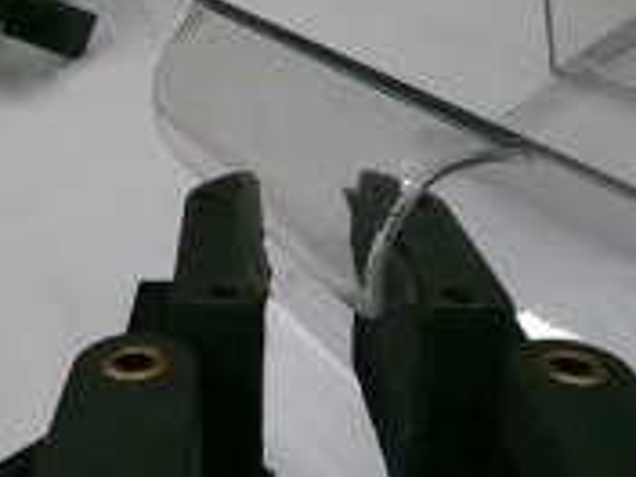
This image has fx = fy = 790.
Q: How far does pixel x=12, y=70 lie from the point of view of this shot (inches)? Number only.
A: 15.0
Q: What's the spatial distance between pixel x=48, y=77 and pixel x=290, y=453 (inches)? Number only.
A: 10.0
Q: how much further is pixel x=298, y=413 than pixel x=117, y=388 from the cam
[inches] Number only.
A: 4.8
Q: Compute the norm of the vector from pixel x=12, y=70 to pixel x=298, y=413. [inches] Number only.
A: 10.8
